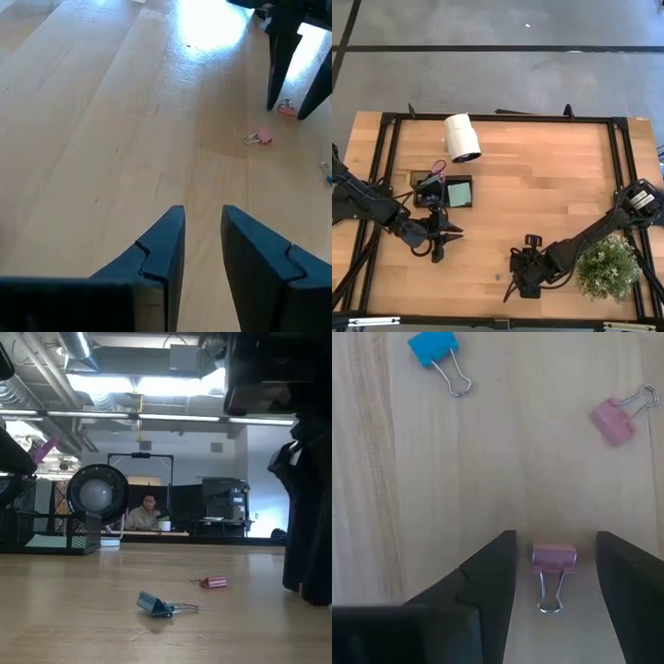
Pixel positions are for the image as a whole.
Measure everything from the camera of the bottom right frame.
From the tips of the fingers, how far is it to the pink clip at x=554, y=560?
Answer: Roughly 1.6 centimetres
